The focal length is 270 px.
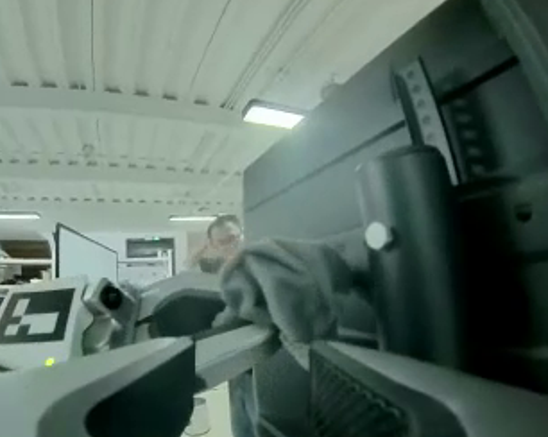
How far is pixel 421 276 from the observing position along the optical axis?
116mm

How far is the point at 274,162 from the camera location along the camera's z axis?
0.532m

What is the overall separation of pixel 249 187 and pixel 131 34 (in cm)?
154.7

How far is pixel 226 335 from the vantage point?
158 millimetres

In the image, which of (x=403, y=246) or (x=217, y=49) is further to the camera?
(x=217, y=49)

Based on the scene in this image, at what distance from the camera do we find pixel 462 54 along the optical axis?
0.206m

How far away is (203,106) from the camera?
2221 millimetres

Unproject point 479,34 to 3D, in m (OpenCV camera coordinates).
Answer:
(0.195, -0.168, 0.190)

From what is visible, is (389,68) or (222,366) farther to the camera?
(389,68)

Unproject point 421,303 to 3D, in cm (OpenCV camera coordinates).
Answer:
(6.8, 3.9, 11.5)

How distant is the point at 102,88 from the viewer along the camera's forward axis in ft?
5.802

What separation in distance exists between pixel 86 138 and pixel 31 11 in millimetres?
1587

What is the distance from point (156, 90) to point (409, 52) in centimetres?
216.7

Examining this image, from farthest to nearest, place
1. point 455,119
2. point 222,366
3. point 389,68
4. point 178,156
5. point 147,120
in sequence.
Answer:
point 178,156, point 147,120, point 389,68, point 455,119, point 222,366

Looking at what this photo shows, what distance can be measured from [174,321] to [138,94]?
2.306 metres

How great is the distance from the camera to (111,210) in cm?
434.1

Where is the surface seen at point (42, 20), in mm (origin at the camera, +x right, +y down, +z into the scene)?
(-1349, -1162, 1038)

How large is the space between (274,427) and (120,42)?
2.062 meters

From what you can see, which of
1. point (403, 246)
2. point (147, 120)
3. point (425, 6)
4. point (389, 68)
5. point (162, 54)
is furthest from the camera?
point (147, 120)

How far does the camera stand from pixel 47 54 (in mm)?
1290

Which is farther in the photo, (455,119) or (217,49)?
(217,49)

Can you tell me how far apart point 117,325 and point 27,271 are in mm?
5290

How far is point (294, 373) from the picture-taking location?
430mm
